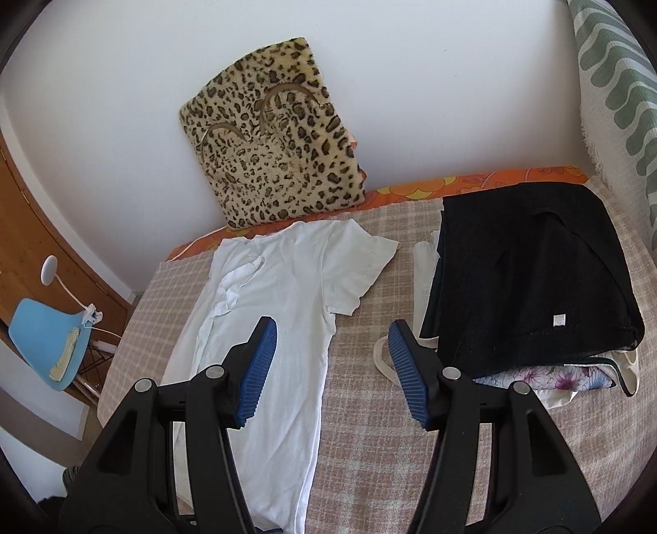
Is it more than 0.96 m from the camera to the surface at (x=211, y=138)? no
